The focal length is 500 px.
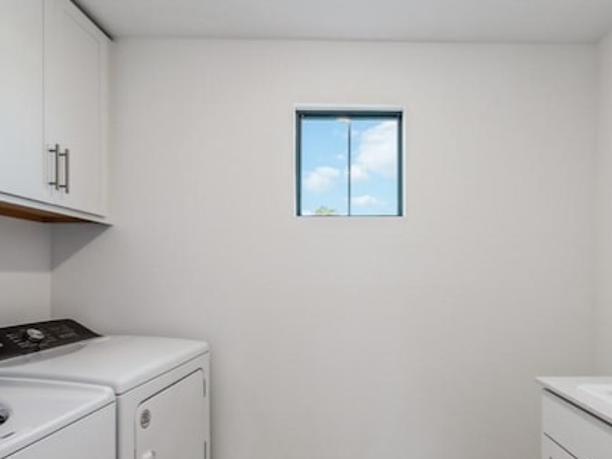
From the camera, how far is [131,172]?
2594 millimetres

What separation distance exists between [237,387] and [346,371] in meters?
0.54

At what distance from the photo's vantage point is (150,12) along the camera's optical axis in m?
2.39

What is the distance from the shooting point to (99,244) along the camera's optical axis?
8.48ft

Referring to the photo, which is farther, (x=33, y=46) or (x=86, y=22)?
(x=86, y=22)

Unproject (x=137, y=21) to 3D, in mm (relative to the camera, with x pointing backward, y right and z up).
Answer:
(-2477, -760, 948)

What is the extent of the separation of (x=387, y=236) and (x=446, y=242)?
30cm

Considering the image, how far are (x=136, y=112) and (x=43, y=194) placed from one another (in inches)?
30.7

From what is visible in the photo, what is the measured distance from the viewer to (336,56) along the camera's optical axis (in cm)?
256

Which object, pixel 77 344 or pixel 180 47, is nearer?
pixel 77 344

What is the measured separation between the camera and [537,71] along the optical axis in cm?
248

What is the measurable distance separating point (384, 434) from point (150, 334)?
126 centimetres

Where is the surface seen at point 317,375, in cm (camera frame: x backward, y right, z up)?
(-245, 6, -73)

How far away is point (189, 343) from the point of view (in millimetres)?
2282

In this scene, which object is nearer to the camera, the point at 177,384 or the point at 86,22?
the point at 177,384

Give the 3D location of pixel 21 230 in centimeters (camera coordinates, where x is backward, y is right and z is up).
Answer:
(-240, -126, -1)

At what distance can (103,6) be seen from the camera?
2365 mm

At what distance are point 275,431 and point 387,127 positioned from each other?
1660 millimetres

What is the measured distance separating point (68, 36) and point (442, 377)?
7.38ft

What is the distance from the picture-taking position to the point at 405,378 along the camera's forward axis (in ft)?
7.93

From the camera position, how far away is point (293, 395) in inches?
96.5
